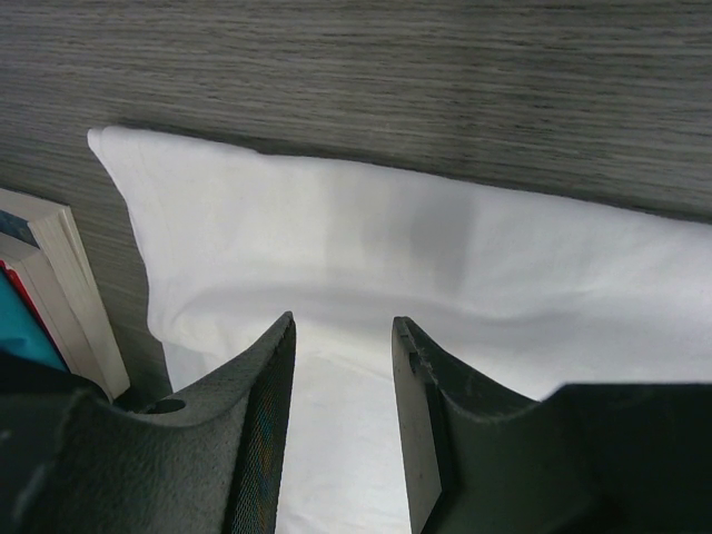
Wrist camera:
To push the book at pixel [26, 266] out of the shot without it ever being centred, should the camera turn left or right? right
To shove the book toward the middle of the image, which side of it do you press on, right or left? left
